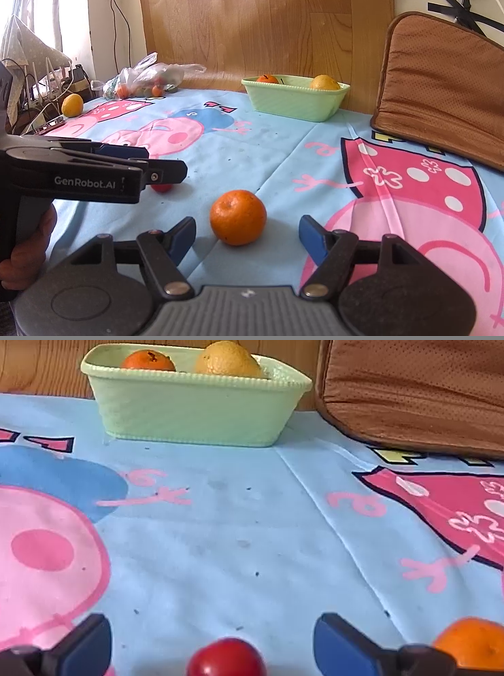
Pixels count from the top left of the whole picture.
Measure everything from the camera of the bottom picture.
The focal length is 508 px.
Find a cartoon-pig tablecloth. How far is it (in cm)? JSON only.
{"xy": [219, 515], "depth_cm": 27.2}
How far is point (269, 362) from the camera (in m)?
0.47
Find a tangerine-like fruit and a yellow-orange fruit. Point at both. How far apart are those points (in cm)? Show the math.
Tangerine-like fruit: pixel (147, 360), depth ≈ 34.4 cm
Yellow-orange fruit: pixel (226, 360), depth ≈ 43.6 cm
Difference across the image ≈ 6.3 cm
Depth difference = 43.6 - 34.4 = 9.2 cm
Total distance = √(difference across the image² + depth difference²) = √(6.3² + 9.2²) = 11.2 cm
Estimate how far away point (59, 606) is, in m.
0.19
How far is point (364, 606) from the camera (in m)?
0.21
